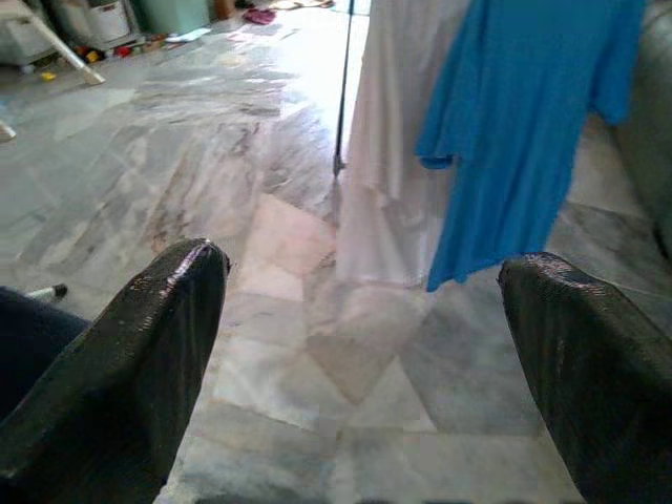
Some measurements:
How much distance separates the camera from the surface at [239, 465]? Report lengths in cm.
77.8 centimetres

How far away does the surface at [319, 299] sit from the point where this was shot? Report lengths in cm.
102.5 centimetres

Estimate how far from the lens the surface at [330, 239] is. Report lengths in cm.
117.3 centimetres

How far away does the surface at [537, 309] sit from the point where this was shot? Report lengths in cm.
8.6 centimetres

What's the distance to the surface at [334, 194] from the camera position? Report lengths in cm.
131.7 centimetres

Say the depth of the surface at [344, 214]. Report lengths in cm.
87.6 centimetres

